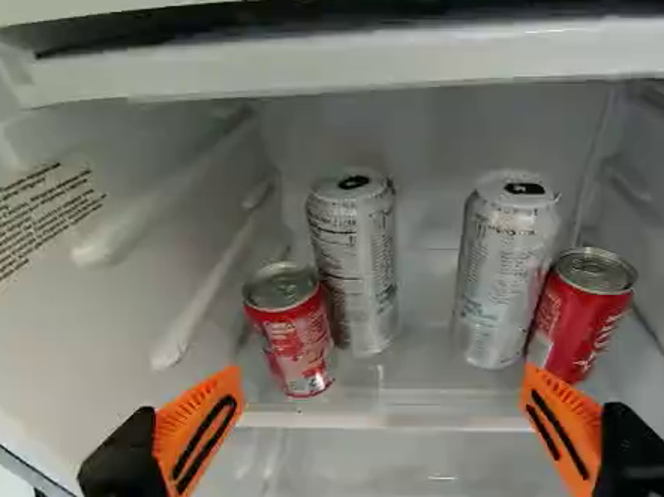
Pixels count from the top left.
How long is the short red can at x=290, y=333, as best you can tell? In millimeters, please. It's about 112 mm long.
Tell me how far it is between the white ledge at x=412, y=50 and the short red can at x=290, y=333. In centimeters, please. It's about 18.6 cm.
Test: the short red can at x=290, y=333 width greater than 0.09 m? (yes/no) No.
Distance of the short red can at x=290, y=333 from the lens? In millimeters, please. I'd estimate 254 mm.
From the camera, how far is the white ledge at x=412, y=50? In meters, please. 0.129 m, roughly.
